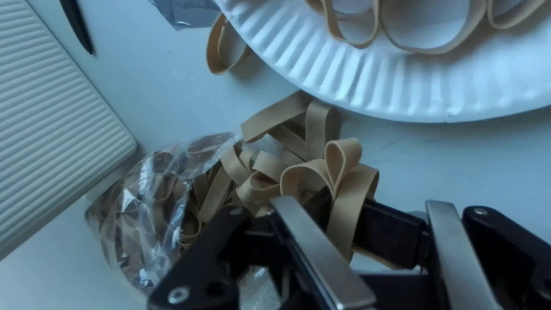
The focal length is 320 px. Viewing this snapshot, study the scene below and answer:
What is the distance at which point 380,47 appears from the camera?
0.160m

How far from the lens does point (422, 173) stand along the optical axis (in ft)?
0.633

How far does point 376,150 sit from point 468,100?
64 millimetres

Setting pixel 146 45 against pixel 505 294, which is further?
pixel 146 45

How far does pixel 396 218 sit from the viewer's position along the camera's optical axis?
0.122 meters

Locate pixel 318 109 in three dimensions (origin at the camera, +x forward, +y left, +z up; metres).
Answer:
(0.189, -0.025, 0.029)

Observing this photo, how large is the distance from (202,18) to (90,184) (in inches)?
7.94

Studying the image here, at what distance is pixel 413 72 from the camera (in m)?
0.157

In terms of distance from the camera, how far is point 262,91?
0.219m

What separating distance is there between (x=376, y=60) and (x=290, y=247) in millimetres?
112

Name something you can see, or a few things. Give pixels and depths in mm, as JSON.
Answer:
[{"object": "white plate", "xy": [413, 95], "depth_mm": 159}]

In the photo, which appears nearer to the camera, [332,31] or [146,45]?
[332,31]

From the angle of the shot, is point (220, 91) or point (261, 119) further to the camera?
point (220, 91)

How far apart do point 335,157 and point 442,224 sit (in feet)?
0.164

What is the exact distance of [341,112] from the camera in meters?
0.198

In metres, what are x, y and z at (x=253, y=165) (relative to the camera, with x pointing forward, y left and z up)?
(0.212, 0.016, -0.006)

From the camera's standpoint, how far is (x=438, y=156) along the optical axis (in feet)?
0.597

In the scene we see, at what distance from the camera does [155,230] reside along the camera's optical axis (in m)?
0.248
